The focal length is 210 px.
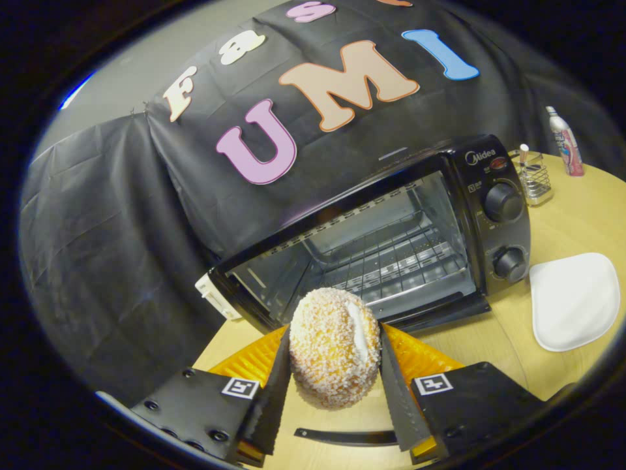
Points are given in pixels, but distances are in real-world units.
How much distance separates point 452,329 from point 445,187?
18.0 centimetres

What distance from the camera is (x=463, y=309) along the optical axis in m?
0.17

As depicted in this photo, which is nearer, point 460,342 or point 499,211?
point 499,211

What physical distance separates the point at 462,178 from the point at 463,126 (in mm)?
561

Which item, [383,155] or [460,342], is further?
[383,155]

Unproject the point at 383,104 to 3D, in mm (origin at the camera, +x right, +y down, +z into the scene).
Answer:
(191, -442, 489)

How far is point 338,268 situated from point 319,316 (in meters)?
0.28

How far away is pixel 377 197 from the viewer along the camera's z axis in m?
0.16

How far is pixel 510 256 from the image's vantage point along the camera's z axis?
0.441ft

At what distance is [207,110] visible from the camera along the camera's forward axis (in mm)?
656

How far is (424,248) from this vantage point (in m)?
0.29

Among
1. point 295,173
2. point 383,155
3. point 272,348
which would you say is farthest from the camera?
point 295,173

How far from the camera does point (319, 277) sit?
0.39 meters

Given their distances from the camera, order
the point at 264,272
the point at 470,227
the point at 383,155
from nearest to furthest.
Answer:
the point at 470,227
the point at 264,272
the point at 383,155

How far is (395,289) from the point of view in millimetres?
258

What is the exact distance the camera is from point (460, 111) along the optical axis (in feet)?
1.37

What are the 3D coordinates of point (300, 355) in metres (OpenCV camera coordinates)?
(-0.009, 0.075, 0.100)

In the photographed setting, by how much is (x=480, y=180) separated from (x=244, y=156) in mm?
747

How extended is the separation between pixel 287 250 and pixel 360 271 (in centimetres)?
12.8

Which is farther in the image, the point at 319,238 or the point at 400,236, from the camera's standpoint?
the point at 319,238

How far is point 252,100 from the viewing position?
58.9 cm

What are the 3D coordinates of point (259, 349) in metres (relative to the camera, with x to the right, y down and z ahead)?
(-0.032, 0.071, 0.099)

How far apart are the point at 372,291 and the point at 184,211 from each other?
0.90 m
